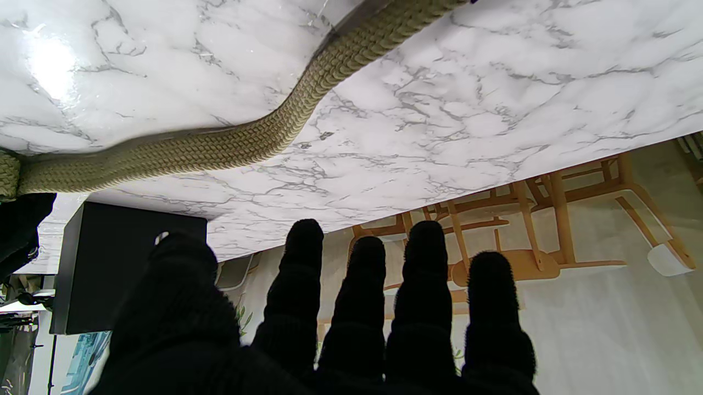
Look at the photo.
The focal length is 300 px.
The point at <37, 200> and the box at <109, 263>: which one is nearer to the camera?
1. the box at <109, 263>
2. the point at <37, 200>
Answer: 2
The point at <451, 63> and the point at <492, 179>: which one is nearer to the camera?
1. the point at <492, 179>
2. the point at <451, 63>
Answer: 2
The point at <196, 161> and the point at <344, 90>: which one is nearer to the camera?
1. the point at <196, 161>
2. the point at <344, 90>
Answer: 2
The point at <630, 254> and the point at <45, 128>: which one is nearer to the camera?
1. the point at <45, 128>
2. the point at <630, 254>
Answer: 1
